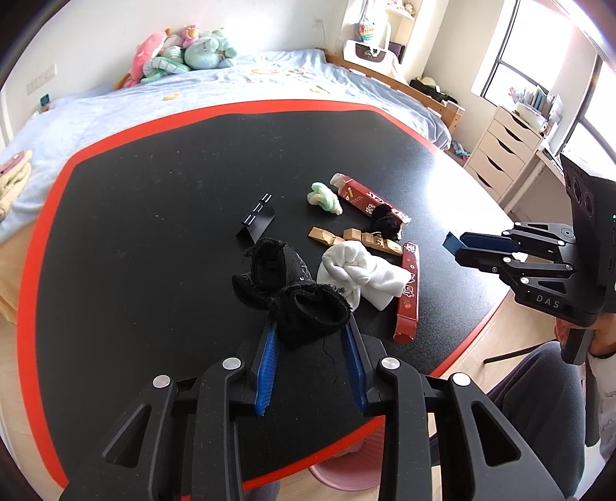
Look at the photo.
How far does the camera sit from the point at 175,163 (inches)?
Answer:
Looks like 9 inches.
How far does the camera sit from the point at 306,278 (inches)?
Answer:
Looks like 5 inches.
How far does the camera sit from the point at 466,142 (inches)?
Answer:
Looks like 62 inches.
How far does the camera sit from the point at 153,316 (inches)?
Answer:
Looks like 6 inches.
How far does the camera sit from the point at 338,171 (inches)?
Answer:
Looks like 11 inches.
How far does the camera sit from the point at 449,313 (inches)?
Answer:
Looks like 7 inches.
